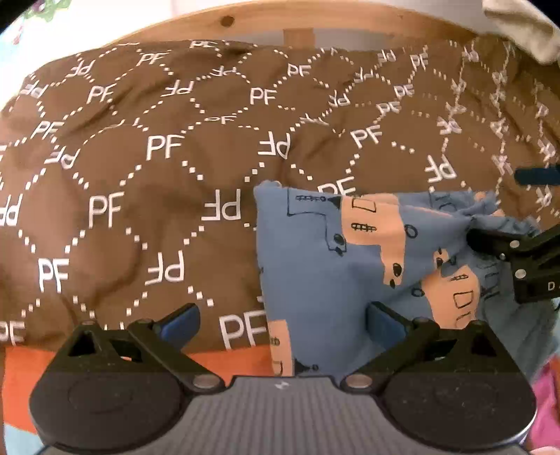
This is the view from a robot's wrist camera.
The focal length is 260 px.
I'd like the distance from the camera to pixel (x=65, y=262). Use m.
0.146 m

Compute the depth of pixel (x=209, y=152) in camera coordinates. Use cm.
20.5 cm

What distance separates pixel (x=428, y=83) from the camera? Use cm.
28.2 cm

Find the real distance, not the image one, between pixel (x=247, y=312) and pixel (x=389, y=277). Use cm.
9.2 cm

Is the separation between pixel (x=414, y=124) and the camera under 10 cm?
no

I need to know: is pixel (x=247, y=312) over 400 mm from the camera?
no

